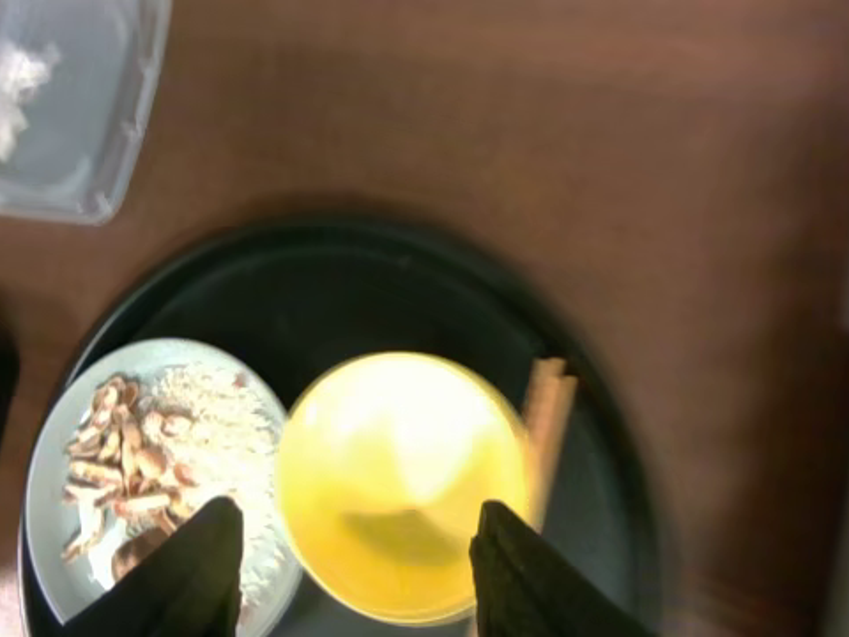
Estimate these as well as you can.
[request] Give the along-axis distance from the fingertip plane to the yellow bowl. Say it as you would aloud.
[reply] one hundred seventy-six millimetres
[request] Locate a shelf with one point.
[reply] not in view
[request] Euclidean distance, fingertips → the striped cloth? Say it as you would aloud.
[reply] not visible
